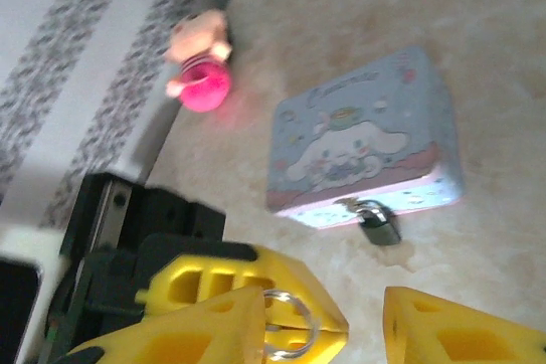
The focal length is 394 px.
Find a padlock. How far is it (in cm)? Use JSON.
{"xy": [378, 225], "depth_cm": 35.3}
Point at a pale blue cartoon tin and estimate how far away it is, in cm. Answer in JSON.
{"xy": [362, 134], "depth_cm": 34.4}
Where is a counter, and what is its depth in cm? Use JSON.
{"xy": [543, 112], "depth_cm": 33.3}
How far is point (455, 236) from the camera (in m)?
0.34
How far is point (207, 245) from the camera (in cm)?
13.3
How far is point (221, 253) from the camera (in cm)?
13.2
